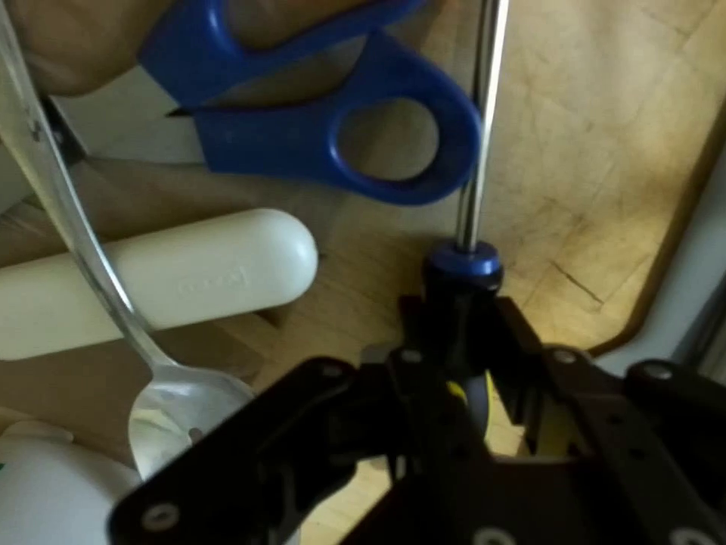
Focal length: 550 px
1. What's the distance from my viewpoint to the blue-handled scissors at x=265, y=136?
Around 14.4 cm
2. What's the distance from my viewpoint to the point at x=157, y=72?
Around 13.6 cm
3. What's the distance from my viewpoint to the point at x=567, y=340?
Around 18.5 cm
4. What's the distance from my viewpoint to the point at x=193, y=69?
Around 13.5 cm
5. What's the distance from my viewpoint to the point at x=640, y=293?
Around 17.6 cm
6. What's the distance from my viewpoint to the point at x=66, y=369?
Around 19.1 cm
